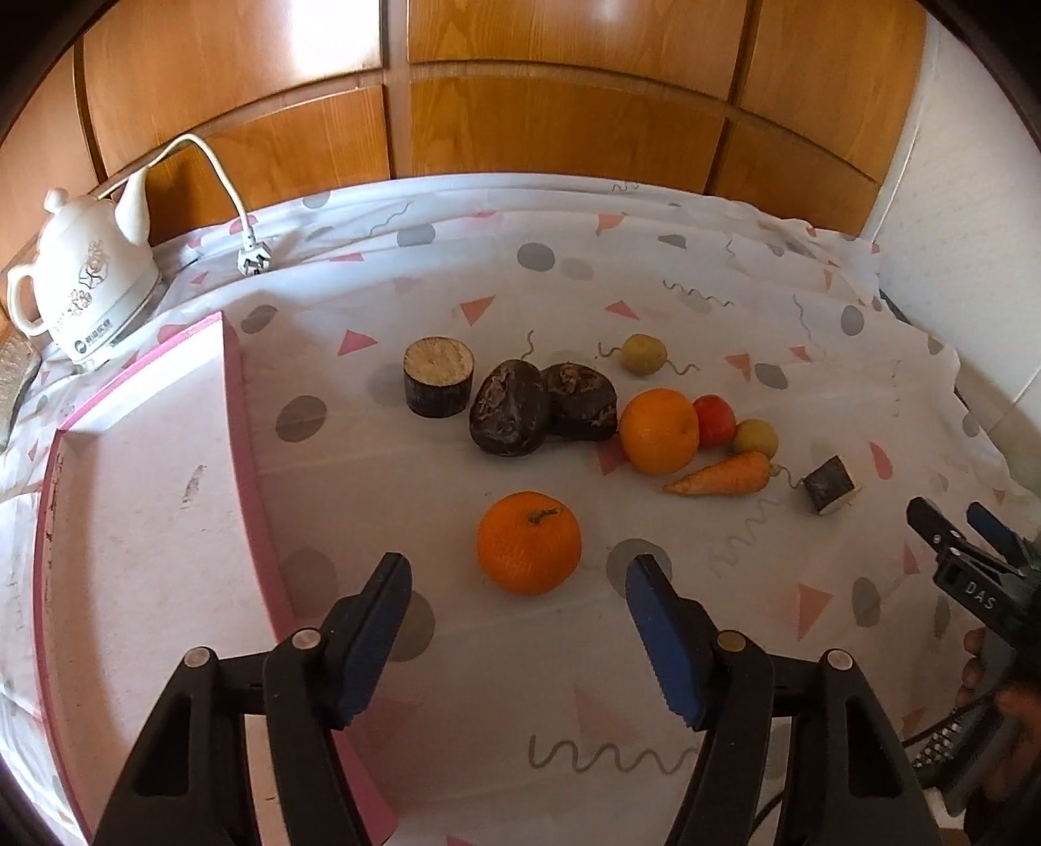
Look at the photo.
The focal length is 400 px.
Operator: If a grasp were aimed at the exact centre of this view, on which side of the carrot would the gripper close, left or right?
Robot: left
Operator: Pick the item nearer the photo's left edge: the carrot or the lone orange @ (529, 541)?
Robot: the lone orange
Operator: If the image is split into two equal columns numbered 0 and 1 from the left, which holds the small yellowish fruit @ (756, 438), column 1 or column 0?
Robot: column 1
